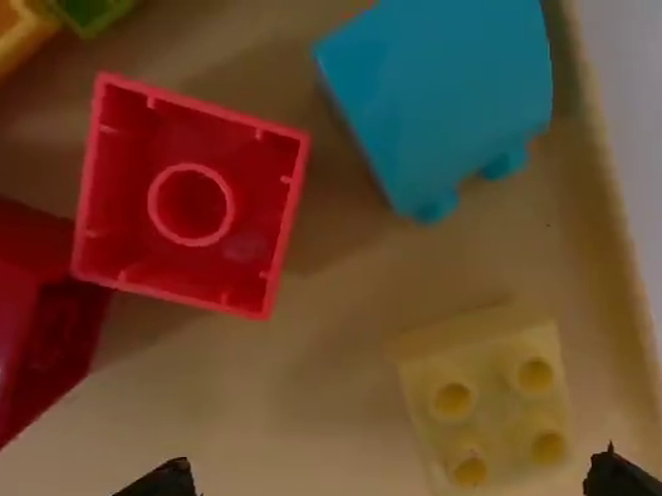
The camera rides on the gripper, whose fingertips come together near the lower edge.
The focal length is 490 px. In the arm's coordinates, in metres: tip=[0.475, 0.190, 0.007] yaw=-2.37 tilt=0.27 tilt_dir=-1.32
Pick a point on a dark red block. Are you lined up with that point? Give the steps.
Dark red block: at (18, 325)
Going straight down, the gripper lands at: (380, 427)
Error right in the picture ≈ -0.058 m
Error up in the picture ≈ 0.037 m
Picture right, in the arm's axes = (cos(yaw), sin(yaw)) = (cos(-2.37), sin(-2.37)) = (-0.717, -0.697)
Picture up, in the arm's axes = (-sin(yaw), cos(yaw)) = (0.697, -0.717)
Move = error right × picture right + error up × picture up = -0.058 × (-0.717, -0.697) + 0.037 × (0.697, -0.717) = (0.067, 0.014) m
Target = tip + move = (0.475, 0.190) + (0.067, 0.014) = (0.542, 0.204) m
Length of the move = √(0.067² + 0.014²) = 0.068 m
Lined up (within 0.02 m)? 0.068 ≥ 0.02, so no
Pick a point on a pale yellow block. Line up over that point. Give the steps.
Pale yellow block: at (489, 407)
Going straight down, the gripper lands at: (380, 427)
Error right in the picture ≈ 0.020 m
Error up in the picture ≈ 0.013 m
Picture right, in the arm's axes = (cos(yaw), sin(yaw)) = (cos(-2.37), sin(-2.37)) = (-0.717, -0.697)
Picture up, in the arm's axes = (-sin(yaw), cos(yaw)) = (0.697, -0.717)
Move = error right × picture right + error up × picture up = 0.020 × (-0.717, -0.697) + 0.013 × (0.697, -0.717) = (-0.005, -0.023) m
Target = tip + move = (0.475, 0.190) + (-0.005, -0.023) = (0.470, 0.167) m
Length of the move = √((-0.005)² + (-0.023)²) = 0.024 m
Already lined up (within 0.02 m)? 0.024 ≥ 0.02, so no
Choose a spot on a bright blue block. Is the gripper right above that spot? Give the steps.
Bright blue block: at (436, 96)
Going straight down, the gripper lands at: (380, 427)
Error right in the picture ≈ 0.006 m
Error up in the picture ≈ 0.069 m
Picture right, in the arm's axes = (cos(yaw), sin(yaw)) = (cos(-2.37), sin(-2.37)) = (-0.717, -0.697)
Picture up, in the arm's axes = (-sin(yaw), cos(yaw)) = (0.697, -0.717)
Move = error right × picture right + error up × picture up = 0.006 × (-0.717, -0.697) + 0.069 × (0.697, -0.717) = (0.044, -0.054) m
Target = tip + move = (0.475, 0.190) + (0.044, -0.054) = (0.519, 0.136) m
Length of the move = √(0.044² + (-0.054)²) = 0.070 m
Lined up (within 0.02 m)? 0.070 ≥ 0.02, so no
